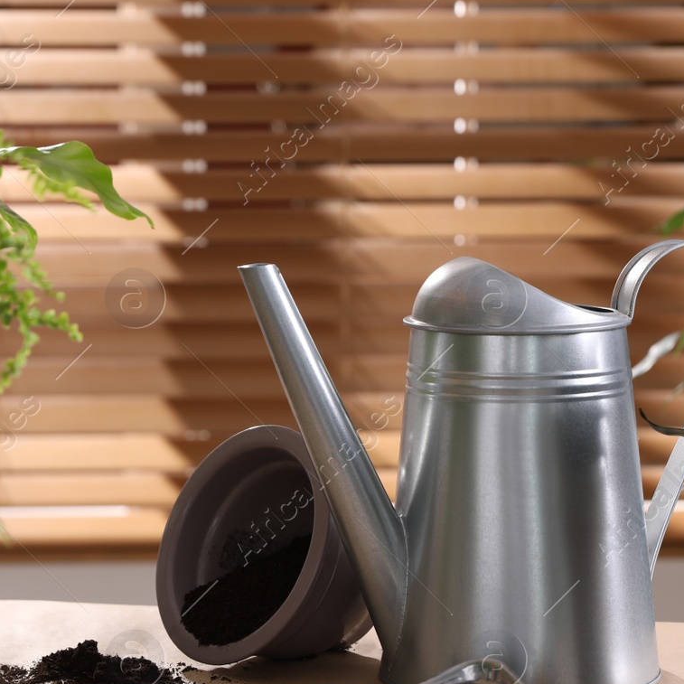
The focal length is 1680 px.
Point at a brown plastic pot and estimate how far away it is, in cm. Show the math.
Position in the image: (263, 520)
Endpoints: (222, 443), (298, 657)
Apparent size = √((298 − 222)² + (657 − 443)²) = 227 px
Physical size ≈ 14.0 cm
Depth = focal length × physical size ÷ apparent size = 1680 × 14.0 ÷ 227 = 103.6 cm
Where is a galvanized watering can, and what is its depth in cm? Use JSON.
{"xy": [499, 479], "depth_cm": 90.3}
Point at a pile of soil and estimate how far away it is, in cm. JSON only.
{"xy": [81, 676], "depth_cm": 98.6}
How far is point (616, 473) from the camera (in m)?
0.921
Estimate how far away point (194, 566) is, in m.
1.043
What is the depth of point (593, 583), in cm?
91.2
